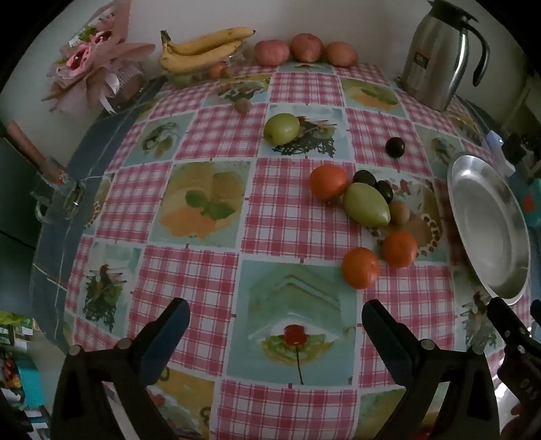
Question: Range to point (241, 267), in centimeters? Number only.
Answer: 20.0

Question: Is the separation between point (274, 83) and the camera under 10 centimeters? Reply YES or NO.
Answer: NO

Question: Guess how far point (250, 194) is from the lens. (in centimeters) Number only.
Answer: 23.0

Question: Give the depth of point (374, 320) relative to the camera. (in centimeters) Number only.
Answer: 8.3

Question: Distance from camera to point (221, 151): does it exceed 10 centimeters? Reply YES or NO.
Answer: YES

